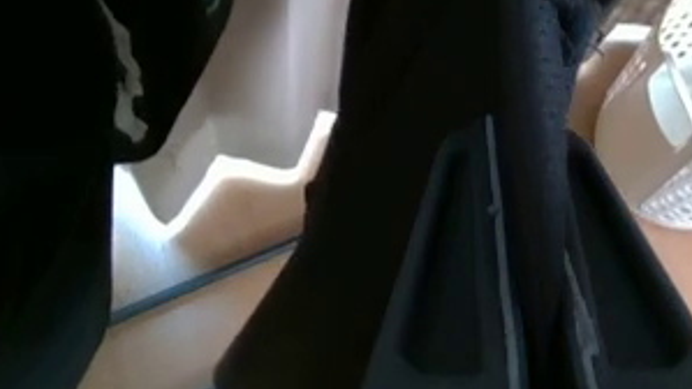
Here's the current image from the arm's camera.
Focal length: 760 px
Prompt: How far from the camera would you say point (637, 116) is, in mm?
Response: About 1161 mm.

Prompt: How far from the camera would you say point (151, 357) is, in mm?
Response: About 1211 mm.

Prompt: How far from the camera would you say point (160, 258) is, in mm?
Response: About 1261 mm.

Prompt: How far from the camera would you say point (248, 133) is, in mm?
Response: About 1160 mm.

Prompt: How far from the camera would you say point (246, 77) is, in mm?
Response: About 981 mm.

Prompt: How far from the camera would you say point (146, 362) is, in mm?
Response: About 1208 mm.

